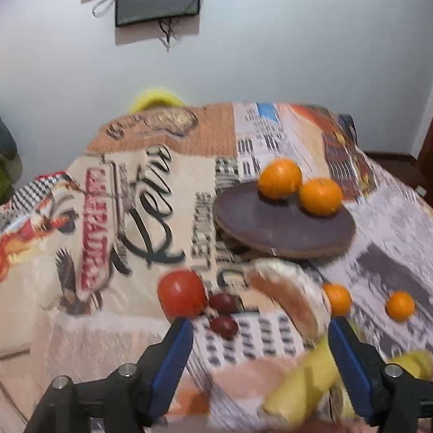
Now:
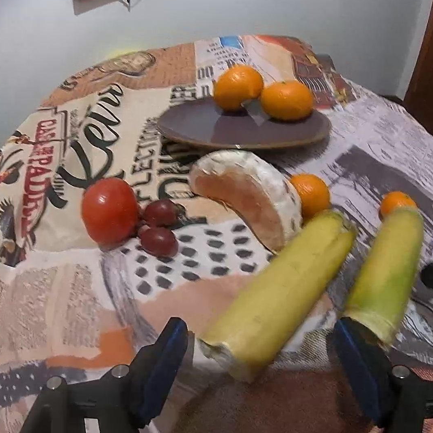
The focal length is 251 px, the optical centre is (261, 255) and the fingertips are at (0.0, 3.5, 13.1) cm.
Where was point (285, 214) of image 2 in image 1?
[320, 319]
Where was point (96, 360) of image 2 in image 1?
[176, 411]
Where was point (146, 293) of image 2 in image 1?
[216, 365]
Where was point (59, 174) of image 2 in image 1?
[121, 241]
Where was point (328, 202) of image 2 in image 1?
[349, 304]
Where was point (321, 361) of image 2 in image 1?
[341, 417]
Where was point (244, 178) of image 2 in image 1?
[294, 291]
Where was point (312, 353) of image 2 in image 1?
[335, 413]
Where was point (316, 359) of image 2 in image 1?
[337, 416]
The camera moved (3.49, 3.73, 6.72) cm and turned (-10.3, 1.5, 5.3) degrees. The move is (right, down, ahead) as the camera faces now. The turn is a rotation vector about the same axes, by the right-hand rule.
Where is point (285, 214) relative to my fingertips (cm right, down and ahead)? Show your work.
Same point in image 1: (320, 319)
Lens distortion: too large to triangulate
Depth: about 14.7 cm
Right of the camera = (x - centre x) * depth / focal length = (285 - 261) * 14.7 / 251 = 1.4 cm
Down from the camera = (y - centre y) * depth / focal length = (214 - 255) * 14.7 / 251 = -2.4 cm
Offset = (right, down, depth) - fingertips = (1.4, -2.4, 14.7) - (0.0, 3.5, 13.1) = (1.4, -5.9, 1.6) cm
Between the fingers? no
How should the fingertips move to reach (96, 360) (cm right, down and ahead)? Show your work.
Same point in image 1: (176, 411)
Lens distortion: too large to triangulate
Depth: about 11.4 cm
Right of the camera: about -9.8 cm
Down from the camera: about 6.2 cm
Offset = (right, down, depth) - fingertips = (-9.8, 6.2, 11.4) - (0.0, 3.5, 13.1) = (-9.8, 2.7, -1.7) cm
Between the fingers? no
